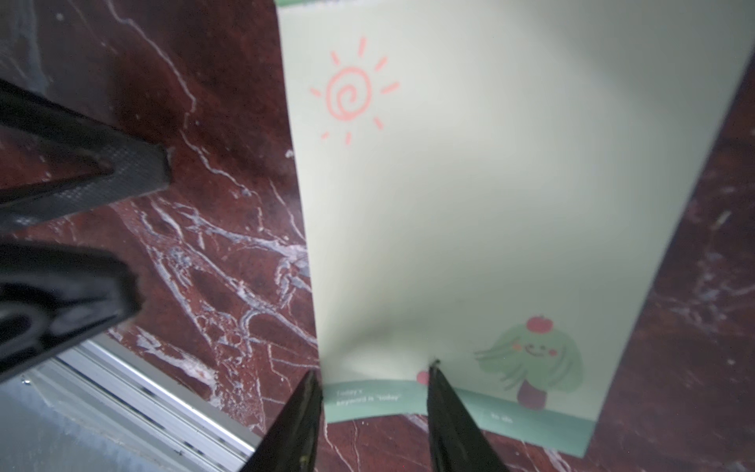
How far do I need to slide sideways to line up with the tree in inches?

right 2.0

